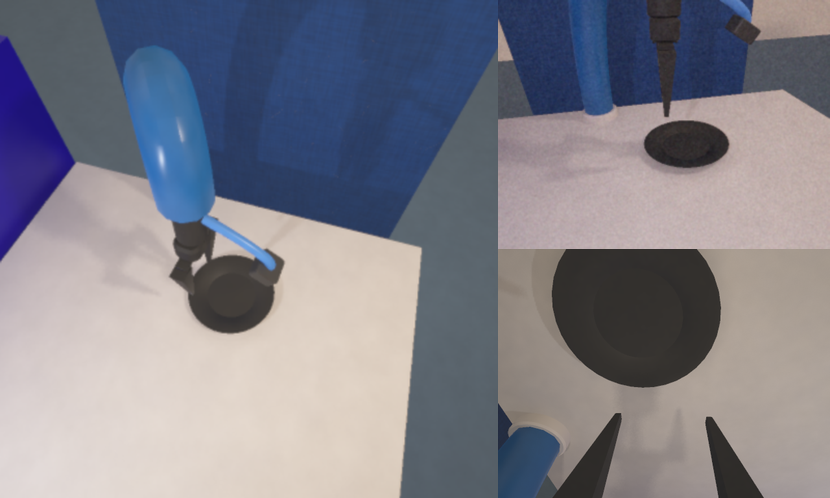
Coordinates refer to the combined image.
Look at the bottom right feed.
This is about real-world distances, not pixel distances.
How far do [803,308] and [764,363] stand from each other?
70 mm

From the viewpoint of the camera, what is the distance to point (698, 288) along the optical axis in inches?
7.42

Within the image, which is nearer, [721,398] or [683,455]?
[721,398]

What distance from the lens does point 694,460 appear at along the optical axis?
1.183ft

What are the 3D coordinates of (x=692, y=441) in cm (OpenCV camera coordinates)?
(4.8, 11.4, 33.2)

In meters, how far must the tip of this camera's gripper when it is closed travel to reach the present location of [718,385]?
0.138

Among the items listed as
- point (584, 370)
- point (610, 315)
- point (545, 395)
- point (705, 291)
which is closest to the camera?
point (705, 291)

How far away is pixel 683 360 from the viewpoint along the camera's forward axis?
0.232 m

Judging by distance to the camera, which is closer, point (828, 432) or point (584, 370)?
point (584, 370)

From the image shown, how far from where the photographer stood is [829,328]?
21.7cm

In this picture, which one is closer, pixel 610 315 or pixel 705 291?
pixel 705 291

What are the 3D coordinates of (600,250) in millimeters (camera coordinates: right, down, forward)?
(-56, -108, 175)

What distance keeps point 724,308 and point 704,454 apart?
252 mm

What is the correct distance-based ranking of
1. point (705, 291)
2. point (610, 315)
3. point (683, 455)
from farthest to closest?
point (683, 455)
point (610, 315)
point (705, 291)

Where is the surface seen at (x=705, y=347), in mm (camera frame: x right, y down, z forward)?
(46, -28, 219)

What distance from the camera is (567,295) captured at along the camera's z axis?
19.7 centimetres

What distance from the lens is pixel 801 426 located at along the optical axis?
0.990ft

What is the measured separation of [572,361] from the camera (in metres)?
0.254

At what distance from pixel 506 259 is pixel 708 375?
0.247m

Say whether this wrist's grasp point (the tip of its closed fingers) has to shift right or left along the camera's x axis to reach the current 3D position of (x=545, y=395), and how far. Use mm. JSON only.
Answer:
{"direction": "left", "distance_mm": 171}

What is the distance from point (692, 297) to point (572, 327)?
0.131 metres

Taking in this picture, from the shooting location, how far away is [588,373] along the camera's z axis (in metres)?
0.263

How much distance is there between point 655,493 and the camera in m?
0.434

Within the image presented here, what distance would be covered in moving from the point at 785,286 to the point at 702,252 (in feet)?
0.289

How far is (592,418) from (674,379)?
15.4 centimetres

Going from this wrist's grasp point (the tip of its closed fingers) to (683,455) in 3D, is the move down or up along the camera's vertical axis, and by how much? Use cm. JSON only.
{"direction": "down", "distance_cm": 11.1}

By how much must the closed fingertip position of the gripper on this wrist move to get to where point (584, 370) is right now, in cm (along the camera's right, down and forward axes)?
(-10.5, -3.7, 11.1)
